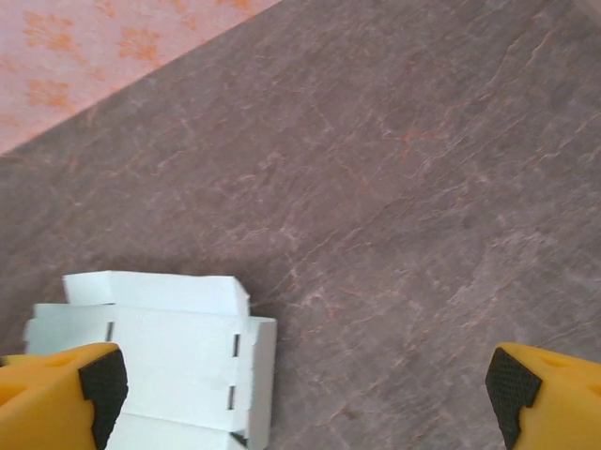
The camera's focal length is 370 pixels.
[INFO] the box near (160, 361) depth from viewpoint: 353 millimetres
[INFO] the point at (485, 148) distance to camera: 339 millimetres
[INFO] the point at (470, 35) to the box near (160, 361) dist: 458 millimetres
